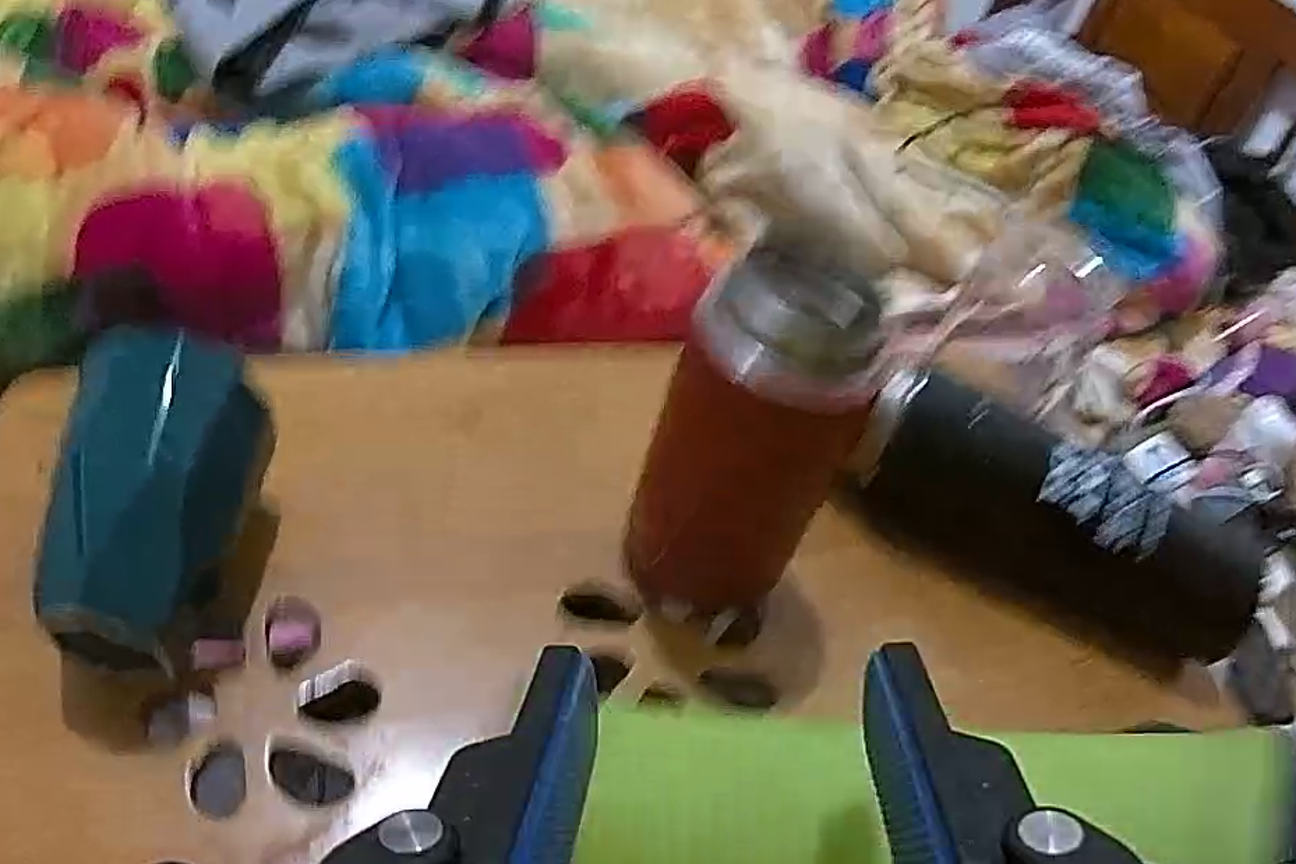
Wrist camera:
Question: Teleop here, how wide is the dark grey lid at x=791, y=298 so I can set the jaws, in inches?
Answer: Close to 1.8 inches.

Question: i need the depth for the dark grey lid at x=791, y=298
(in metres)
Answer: I'd estimate 0.230 metres.

